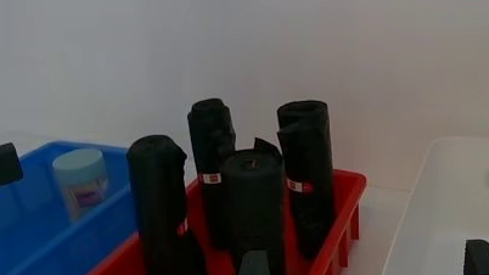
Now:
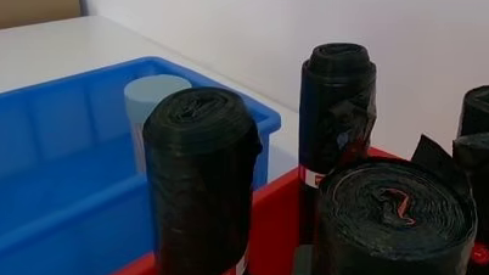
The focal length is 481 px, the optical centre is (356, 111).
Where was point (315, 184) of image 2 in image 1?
[209, 181]
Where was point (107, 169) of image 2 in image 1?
[43, 230]
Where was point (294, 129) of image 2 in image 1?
hidden
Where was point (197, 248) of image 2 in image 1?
[165, 213]
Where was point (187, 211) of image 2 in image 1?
[158, 194]
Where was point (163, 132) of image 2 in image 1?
[140, 156]
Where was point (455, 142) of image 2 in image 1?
[278, 132]
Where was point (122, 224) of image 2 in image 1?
[89, 244]
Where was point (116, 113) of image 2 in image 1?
[35, 190]
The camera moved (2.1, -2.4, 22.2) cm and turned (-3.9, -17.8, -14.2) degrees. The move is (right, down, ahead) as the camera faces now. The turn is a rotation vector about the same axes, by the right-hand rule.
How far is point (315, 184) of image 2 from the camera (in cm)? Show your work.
Same point in image 1: (209, 181)
Lens distortion: small
Without the rotation = (209, 181) rotated by (3.9, 17.8, 14.2) degrees = (354, 127)
Disparity in y = 127 - 184 = -57 px
Pixels from centre = 127 - 111 = 16 px
Depth = (focal length · move down - pixels from centre · move ahead) / disparity = (481 · (-2.4) - 16 · 22.2) / (-57) = (-1154.4 - 355.2) / (-57) = -1509.6 / (-57) = 26.5 cm
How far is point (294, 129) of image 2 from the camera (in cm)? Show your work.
Same point in image 1: hidden, so can't triangulate
Depth by eye ≈ 50.4 cm
